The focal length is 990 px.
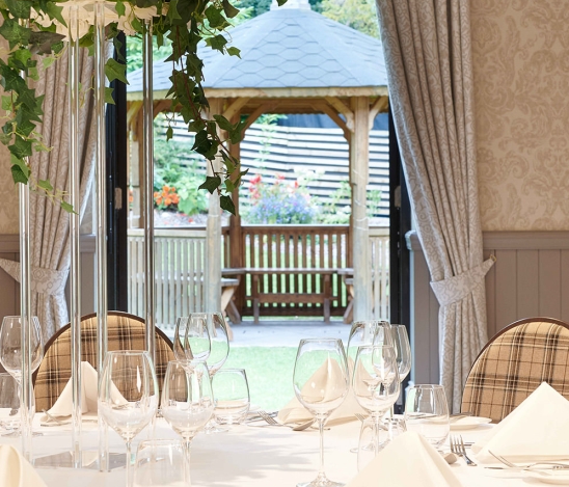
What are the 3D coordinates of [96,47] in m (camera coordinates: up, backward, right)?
(0.34, -1.70, -0.33)

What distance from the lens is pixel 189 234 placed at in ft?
31.8

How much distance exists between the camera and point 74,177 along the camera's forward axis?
67.9 inches

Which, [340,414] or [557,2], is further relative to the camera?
[557,2]

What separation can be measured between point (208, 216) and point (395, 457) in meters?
8.41

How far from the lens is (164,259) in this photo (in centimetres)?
843

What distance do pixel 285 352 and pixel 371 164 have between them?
270 cm

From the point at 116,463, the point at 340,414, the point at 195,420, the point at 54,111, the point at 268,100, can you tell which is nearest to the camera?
the point at 195,420

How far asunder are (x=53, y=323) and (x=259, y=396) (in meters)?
2.32

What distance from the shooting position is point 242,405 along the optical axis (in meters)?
1.61

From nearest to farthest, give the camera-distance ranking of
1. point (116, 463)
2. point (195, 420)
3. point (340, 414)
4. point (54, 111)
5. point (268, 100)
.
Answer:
1. point (195, 420)
2. point (116, 463)
3. point (340, 414)
4. point (54, 111)
5. point (268, 100)

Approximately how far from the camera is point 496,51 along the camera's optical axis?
4460 mm

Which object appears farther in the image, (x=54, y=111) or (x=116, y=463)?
(x=54, y=111)

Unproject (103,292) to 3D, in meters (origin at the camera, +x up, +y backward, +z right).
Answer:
(-0.08, -1.72, -0.31)

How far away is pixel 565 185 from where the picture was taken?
4493 millimetres

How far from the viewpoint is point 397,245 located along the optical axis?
4.71 metres

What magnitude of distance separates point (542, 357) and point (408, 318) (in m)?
2.30

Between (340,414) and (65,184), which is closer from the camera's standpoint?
(340,414)

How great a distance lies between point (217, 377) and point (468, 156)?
9.83 ft

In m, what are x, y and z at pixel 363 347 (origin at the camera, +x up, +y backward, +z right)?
(-0.17, -1.61, 0.13)

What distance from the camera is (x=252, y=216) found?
11240 millimetres

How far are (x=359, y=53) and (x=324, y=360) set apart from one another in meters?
8.89

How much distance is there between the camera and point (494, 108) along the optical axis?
14.7ft
